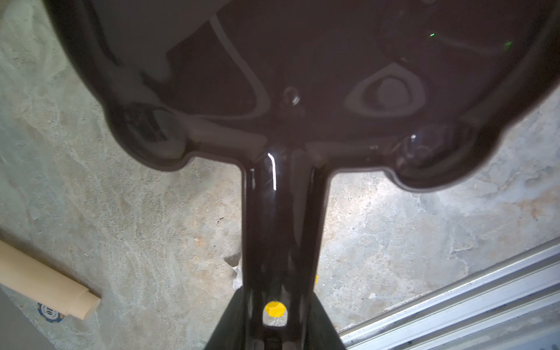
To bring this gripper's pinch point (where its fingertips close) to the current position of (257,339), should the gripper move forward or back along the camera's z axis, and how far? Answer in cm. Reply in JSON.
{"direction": "back", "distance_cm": 2.8}

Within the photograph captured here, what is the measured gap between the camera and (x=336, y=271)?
0.715ft

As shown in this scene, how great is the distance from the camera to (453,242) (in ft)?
0.64

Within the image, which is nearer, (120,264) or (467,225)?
(467,225)

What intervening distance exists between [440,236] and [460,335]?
0.12 m

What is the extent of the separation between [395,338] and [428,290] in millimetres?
66

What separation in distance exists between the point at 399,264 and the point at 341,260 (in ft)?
0.20

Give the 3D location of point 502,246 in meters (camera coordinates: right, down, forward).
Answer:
(0.227, 0.054, 0.191)

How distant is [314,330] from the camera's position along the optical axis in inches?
2.40

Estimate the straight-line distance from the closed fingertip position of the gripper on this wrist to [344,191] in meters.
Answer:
0.14

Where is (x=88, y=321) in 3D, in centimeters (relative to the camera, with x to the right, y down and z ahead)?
(-26.6, 18.3, 28.3)

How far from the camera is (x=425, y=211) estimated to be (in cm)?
19.3

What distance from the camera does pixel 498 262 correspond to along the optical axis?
0.20 meters

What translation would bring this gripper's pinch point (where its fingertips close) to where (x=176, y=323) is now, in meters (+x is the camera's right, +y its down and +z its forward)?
(-0.127, 0.122, 0.169)

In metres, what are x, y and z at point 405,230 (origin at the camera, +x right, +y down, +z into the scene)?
(0.137, 0.042, 0.199)

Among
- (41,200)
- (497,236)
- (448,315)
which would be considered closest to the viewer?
(497,236)

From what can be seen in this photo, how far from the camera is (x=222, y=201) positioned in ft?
0.71

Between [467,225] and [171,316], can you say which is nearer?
[467,225]

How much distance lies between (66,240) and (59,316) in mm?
124

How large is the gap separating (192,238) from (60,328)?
0.907 ft

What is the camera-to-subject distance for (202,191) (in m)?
0.22

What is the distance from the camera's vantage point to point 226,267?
0.23 m

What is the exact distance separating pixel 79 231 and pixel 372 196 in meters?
0.35

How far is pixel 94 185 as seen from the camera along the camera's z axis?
231mm

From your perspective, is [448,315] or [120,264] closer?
[448,315]

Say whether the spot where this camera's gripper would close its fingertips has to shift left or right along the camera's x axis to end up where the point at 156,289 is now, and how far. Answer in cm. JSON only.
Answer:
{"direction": "left", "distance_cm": 14.8}

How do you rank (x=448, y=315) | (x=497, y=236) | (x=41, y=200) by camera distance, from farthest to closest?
(x=41, y=200), (x=448, y=315), (x=497, y=236)
